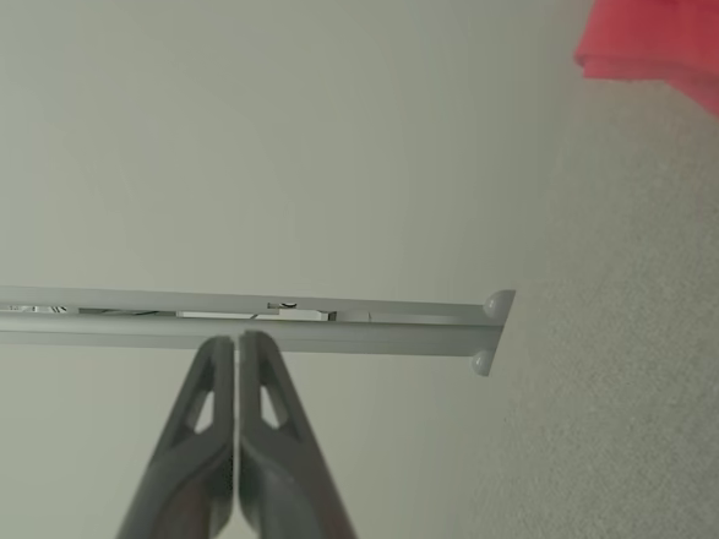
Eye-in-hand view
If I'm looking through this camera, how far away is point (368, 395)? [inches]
31.2 in.
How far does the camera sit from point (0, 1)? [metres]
0.517 m.
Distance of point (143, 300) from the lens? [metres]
0.679 m.
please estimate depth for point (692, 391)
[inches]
9.5 in.
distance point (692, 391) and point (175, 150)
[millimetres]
508 mm.
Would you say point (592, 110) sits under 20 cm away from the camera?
No.
